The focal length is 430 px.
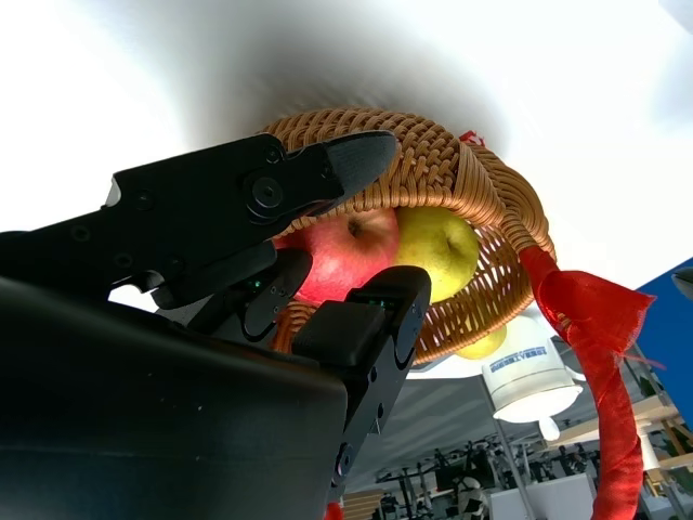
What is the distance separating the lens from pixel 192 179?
0.262 ft

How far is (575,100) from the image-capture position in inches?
10.10

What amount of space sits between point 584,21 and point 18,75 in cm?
26.8

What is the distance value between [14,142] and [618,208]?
431 mm

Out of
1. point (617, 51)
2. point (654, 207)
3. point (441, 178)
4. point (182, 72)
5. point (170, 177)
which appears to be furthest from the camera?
point (654, 207)

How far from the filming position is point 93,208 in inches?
10.08

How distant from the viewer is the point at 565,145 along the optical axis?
0.950 ft

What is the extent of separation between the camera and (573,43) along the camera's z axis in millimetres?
224

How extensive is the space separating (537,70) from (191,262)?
23.0 cm

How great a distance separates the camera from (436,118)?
249 mm

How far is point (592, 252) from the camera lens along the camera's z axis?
42.3 centimetres

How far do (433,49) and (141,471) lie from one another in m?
0.217

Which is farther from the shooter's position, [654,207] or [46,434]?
[654,207]

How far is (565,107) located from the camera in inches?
10.24

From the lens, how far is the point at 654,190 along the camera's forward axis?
355 millimetres

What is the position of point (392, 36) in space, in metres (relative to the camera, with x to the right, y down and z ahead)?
(0.020, -0.108, 0.202)

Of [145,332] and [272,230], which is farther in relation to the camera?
[272,230]

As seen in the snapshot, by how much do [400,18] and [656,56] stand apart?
15.9 centimetres

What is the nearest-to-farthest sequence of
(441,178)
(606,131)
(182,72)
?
(441,178), (182,72), (606,131)

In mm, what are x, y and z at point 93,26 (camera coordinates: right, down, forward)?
(-105, -97, 174)

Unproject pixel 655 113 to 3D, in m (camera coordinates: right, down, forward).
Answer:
(0.202, -0.099, 0.279)

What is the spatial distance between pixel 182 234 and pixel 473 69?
7.93 inches
